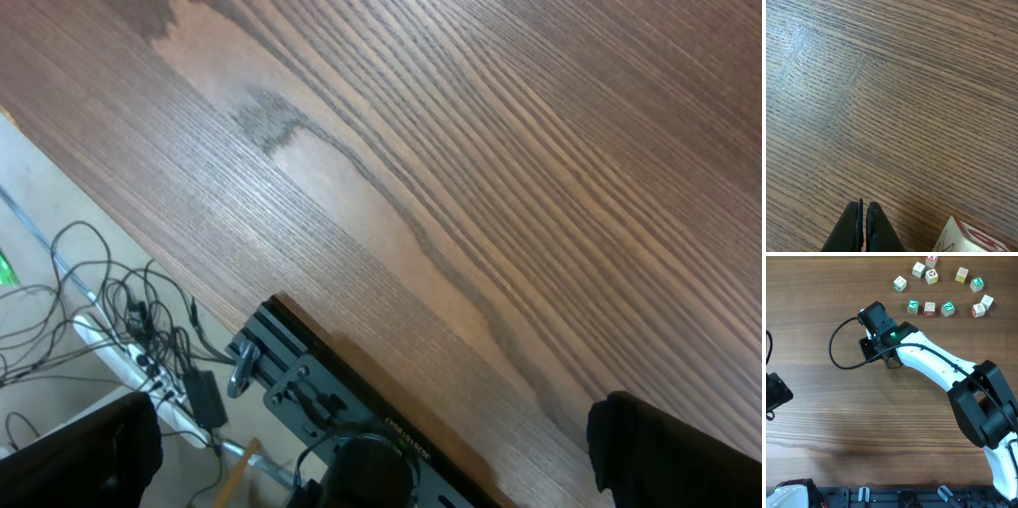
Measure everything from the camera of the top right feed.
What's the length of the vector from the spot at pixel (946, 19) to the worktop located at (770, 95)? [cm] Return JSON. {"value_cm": 10.2}
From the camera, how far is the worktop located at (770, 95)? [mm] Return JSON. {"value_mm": 139}
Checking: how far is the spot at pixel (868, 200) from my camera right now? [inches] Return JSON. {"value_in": 5.3}
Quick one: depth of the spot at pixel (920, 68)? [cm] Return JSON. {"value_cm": 13.5}
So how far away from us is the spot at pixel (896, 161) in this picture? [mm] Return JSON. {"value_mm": 134}
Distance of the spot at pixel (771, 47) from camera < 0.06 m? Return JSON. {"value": false}
